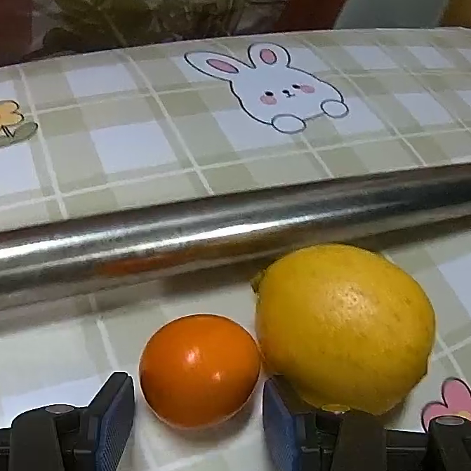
distance the larger yellow lemon at column 344, row 328 and the long shiny metal pole at column 137, row 243
Answer: 0.079 metres
Quick one: is the small orange tangerine under 0.06 metres wide? Reply YES or NO.
Answer: YES
In terms of depth, which comes first from the camera: the long shiny metal pole or the larger yellow lemon?
Answer: the larger yellow lemon
